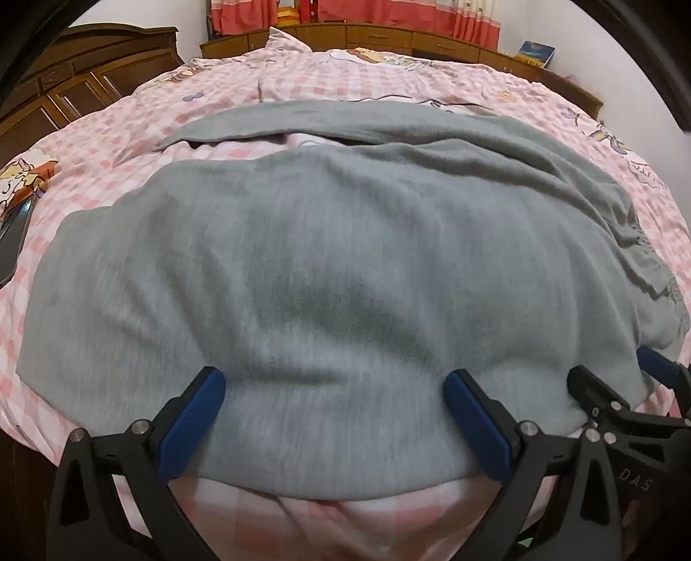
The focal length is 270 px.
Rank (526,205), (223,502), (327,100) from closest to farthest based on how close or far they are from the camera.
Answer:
(223,502), (526,205), (327,100)

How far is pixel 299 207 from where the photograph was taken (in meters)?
0.11

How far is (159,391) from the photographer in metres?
0.09

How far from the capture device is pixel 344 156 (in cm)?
12.8

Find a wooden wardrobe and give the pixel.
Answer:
(64, 77)

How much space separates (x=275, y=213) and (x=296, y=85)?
0.37 metres

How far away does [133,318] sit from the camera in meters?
0.10

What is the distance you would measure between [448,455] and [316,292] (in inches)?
3.13

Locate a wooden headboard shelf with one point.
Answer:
[388, 39]

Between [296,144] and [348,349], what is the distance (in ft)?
0.47

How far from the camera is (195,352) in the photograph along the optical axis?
97 mm

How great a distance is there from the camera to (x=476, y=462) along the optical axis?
0.239ft

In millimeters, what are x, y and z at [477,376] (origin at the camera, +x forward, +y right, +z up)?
(93, 58, -33)

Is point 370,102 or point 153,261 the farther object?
point 370,102

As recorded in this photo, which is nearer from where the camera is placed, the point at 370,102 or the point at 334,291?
the point at 334,291

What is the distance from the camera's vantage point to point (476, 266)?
0.10 meters

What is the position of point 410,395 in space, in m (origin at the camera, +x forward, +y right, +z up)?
(0.090, 0.028, -0.037)

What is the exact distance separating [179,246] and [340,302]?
79mm

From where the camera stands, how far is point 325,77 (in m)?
0.35

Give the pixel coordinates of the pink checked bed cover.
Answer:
(108, 129)
